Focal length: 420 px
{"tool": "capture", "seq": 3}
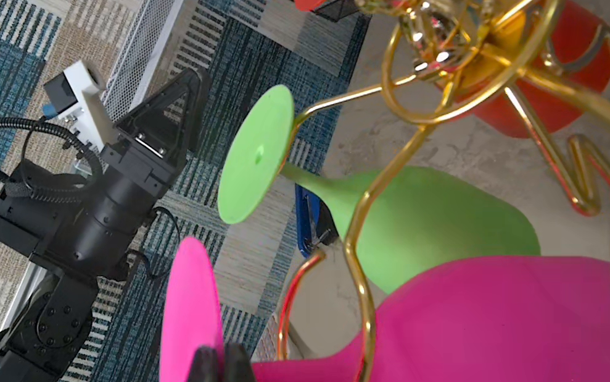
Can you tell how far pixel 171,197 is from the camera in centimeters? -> Roughly 71.9 cm.
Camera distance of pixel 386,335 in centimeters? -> Roughly 14.5 cm.
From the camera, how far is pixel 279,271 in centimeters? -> Roughly 84.2 cm.
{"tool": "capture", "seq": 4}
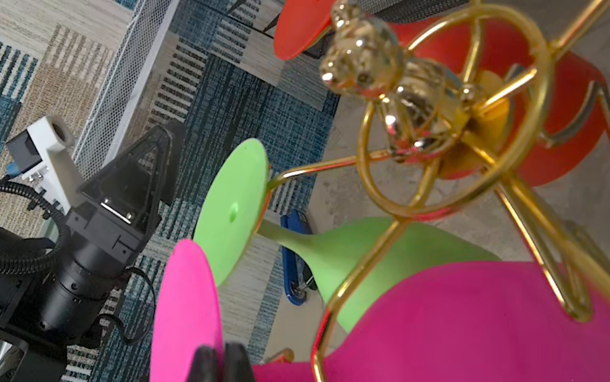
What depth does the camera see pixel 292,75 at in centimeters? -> Roughly 81.1 cm.
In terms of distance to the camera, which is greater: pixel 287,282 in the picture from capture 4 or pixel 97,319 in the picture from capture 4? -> Pixel 287,282 in the picture from capture 4.
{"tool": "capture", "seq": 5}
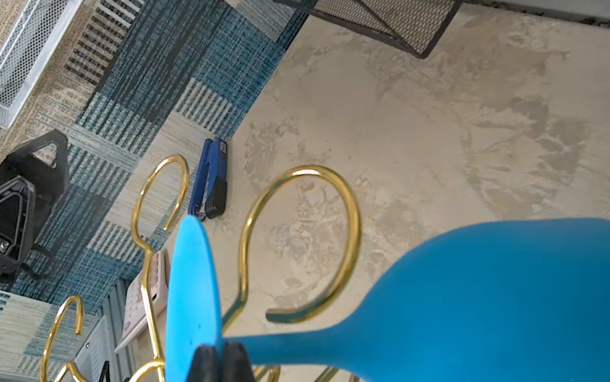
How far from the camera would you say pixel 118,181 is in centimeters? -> Roughly 77.2 cm.
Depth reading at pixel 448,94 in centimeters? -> Roughly 49.8 cm.
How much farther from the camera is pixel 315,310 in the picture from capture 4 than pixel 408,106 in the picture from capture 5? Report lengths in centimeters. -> 13.1 cm.
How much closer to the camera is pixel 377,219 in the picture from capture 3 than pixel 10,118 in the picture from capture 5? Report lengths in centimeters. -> 31.4 cm.
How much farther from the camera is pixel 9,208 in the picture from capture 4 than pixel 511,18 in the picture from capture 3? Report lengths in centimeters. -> 42.8 cm.
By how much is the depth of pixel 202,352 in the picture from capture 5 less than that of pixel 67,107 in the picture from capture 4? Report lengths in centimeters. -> 51.6 cm.
